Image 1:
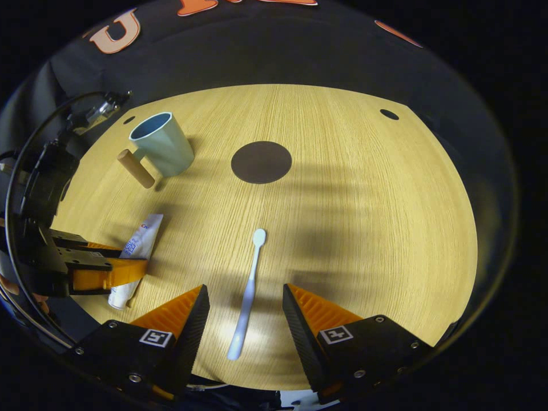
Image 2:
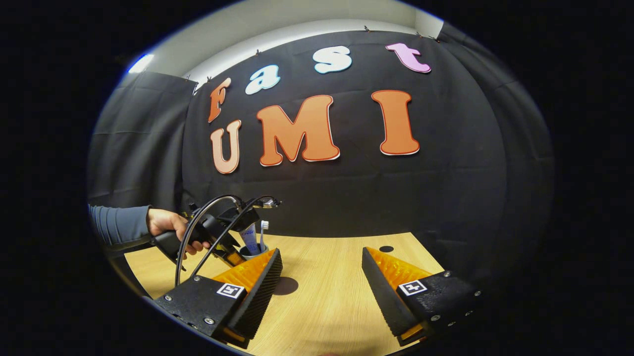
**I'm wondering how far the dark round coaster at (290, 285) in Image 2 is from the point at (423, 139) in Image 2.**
about 70.0 cm

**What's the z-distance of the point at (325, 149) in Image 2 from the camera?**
about 59.9 cm

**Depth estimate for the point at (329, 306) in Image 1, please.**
about 10.3 cm

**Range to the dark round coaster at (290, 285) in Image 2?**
about 31.6 cm

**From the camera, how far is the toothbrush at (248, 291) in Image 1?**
about 16.1 cm

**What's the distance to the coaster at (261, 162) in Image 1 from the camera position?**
about 25.0 cm

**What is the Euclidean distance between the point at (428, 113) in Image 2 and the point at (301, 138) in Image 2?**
about 54.7 cm

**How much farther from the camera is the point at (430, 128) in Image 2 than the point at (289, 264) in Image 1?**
29.6 cm

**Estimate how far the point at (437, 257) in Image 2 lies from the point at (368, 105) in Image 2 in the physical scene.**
about 85.6 cm

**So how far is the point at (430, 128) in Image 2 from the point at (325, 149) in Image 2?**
about 44.3 cm

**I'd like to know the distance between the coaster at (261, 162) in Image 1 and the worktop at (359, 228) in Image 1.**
about 16.2 cm

